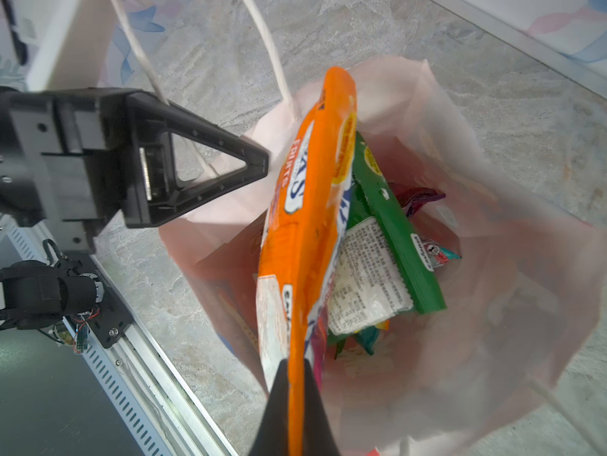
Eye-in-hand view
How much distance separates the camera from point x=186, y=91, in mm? 485 mm
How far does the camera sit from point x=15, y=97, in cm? 9.1 cm
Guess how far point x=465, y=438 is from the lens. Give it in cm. 12.2 cm
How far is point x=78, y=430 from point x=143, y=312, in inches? 8.9 in
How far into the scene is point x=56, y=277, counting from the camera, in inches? 15.1 in
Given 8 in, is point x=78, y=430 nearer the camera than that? no
